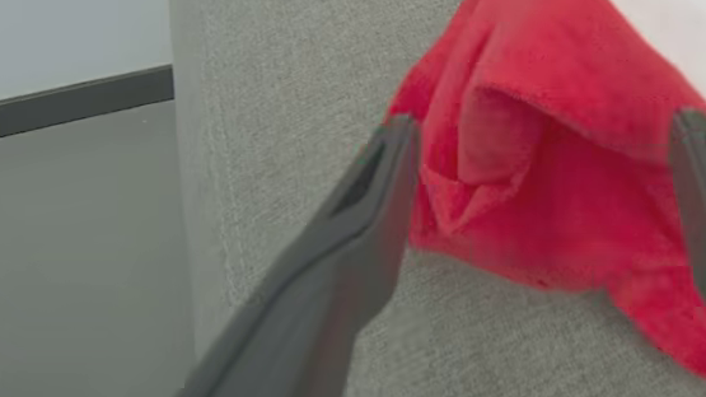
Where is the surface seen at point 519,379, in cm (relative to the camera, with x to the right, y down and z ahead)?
(3.9, 4.2, 14.7)

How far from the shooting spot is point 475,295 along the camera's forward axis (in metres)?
0.157

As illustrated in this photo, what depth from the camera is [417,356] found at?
6.19 inches

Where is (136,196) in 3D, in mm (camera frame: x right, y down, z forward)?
(-183, -5, 618)

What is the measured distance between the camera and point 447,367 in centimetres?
15.4

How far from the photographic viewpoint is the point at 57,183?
63.8cm

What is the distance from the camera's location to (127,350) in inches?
21.73

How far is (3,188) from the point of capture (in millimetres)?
644

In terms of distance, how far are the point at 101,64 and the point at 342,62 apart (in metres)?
0.554

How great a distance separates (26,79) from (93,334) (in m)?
0.283

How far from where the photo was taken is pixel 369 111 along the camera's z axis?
0.188 metres

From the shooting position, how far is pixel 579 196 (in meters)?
0.123

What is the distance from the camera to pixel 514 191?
4.89 inches

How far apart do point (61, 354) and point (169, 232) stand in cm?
11.7

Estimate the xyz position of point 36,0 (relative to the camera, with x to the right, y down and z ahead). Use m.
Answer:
(-0.274, -0.177, 0.613)

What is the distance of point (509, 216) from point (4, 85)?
0.688m
